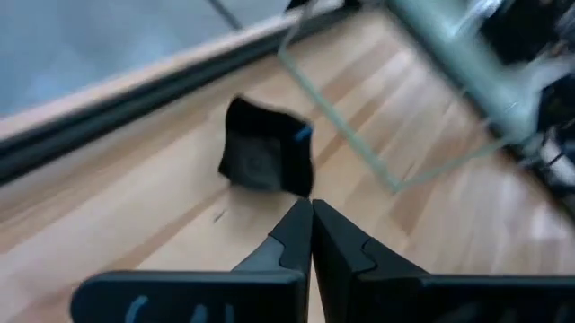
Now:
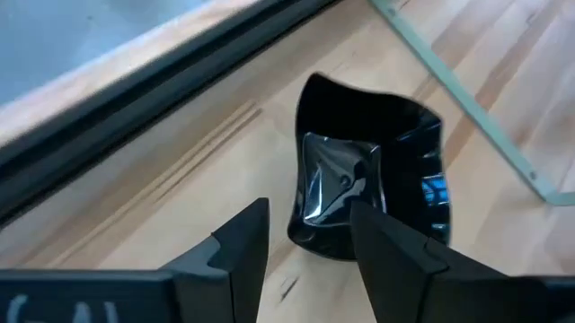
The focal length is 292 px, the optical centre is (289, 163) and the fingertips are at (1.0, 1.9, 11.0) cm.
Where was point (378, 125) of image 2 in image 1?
[277, 129]
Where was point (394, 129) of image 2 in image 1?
[287, 132]
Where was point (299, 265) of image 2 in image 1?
[226, 203]
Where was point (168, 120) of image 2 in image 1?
[138, 121]
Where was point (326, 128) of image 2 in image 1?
[245, 129]
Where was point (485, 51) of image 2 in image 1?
[356, 96]
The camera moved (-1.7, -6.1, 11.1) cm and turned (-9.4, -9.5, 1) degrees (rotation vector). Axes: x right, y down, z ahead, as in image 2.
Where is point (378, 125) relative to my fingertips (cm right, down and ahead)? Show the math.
Match in image 1: (277, 129)
Lens distortion: small
Corrected for the turn = (277, 129) rotated by (9.4, 9.5, -1) degrees = (325, 78)
Shift in x = 325 - 378 = -53 px
Pixels from centre = 325 - 289 = 36 px
Depth = (focal length * move right - pixels from centre * move ahead) / shift = (292 * (-1.7) - 36 * 11.1) / (-53) = (-496.4 - 399.6) / (-53) = -896 / (-53) = 16.9 cm
Right of the camera = (x - centre x) * depth / focal length = (378 - 289) * 16.9 / 292 = 5.2 cm
Down from the camera = (y - centre y) * depth / focal length = (125 - 163) * 16.9 / 292 = -2.2 cm
Offset = (right, down, depth) - fingertips = (5.2, -2.2, 16.9) - (1.0, 1.9, 11.0) = (4.2, -4.1, 5.9) cm
Would the fingertips close on that exact spot? no
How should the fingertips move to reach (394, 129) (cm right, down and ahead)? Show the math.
Match in image 1: (287, 132)
Lens distortion: small
Corrected for the turn = (287, 132) rotated by (9.4, 9.5, -1) degrees = (336, 81)
Shift in x = 336 - 394 = -58 px
Pixels from centre = 336 - 289 = 47 px
Depth = (focal length * move right - pixels from centre * move ahead) / shift = (292 * (-1.7) - 47 * 11.1) / (-58) = (-496.4 - 521.7) / (-58) = -1018.1 / (-58) = 17.6 cm
Right of the camera = (x - centre x) * depth / focal length = (394 - 289) * 17.6 / 292 = 6.3 cm
Down from the camera = (y - centre y) * depth / focal length = (129 - 163) * 17.6 / 292 = -2.0 cm
Offset = (right, down, depth) - fingertips = (6.3, -2.0, 17.6) - (1.0, 1.9, 11.0) = (5.3, -3.9, 6.6) cm
Would the fingertips close on that exact spot? no
